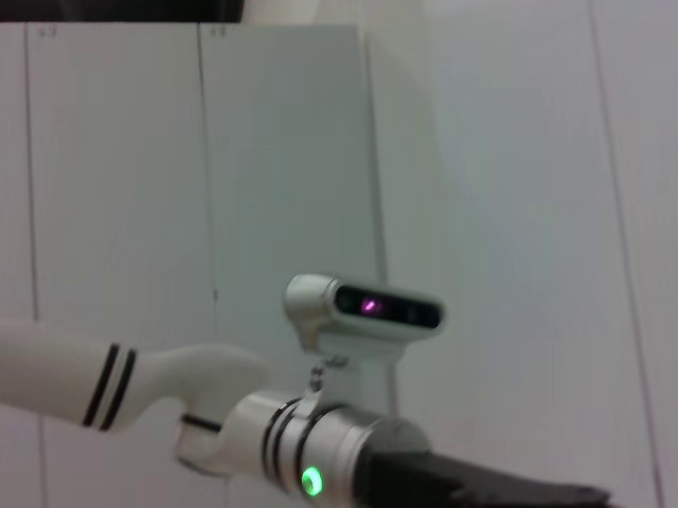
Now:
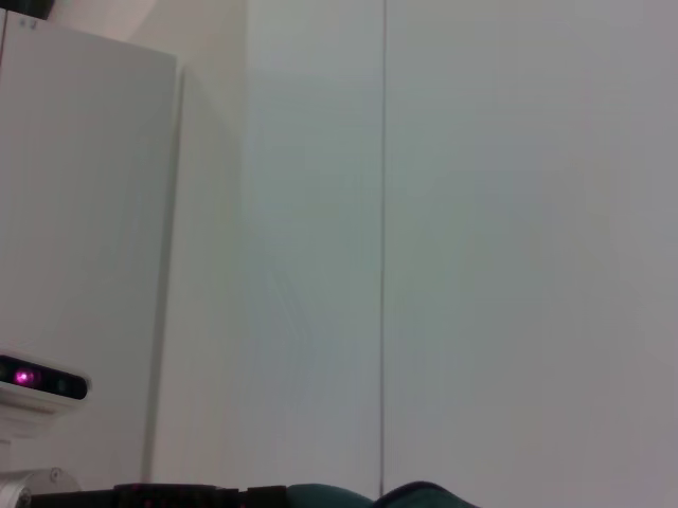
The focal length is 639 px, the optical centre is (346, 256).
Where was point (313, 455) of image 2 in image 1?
[565, 437]
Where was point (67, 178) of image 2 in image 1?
[278, 171]
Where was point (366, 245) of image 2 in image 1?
[594, 194]
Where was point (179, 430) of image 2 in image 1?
[420, 403]
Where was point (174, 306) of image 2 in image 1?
[395, 280]
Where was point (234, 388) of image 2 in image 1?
[467, 362]
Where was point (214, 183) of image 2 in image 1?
[413, 150]
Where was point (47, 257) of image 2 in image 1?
[273, 250]
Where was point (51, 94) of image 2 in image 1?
[250, 94]
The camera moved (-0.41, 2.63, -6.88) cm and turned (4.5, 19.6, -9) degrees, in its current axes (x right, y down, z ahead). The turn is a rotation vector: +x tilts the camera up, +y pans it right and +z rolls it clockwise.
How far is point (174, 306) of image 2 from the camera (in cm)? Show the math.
In image 1: (395, 280)
Lens distortion: small
With the camera's turn undone = (395, 280) rotated by (-4.5, -19.6, 9) degrees = (164, 322)
Parallax in y = 322 - 306 = 16 px
Pixels from centre = 322 - 256 = 66 px
Depth = (focal length * move down - pixels from centre * move ahead) / parallax = (639 * 2.63 - 66 * (-6.88)) / 16 = (1680.57 - (-454.08)) / 16 = 2134.65 / 16 = 133.4 cm
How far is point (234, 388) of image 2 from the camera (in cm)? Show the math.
In image 1: (467, 362)
Lens distortion: small
With the camera's turn undone = (467, 362) rotated by (-4.5, -19.6, 9) degrees = (225, 415)
Parallax in y = 415 - 388 = 27 px
Pixels from centre = 415 - 256 = 159 px
Depth = (focal length * move down - pixels from centre * move ahead) / parallax = (639 * 2.63 - 159 * (-6.88)) / 27 = (1680.57 - (-1093.92)) / 27 = 2774.49 / 27 = 102.8 cm
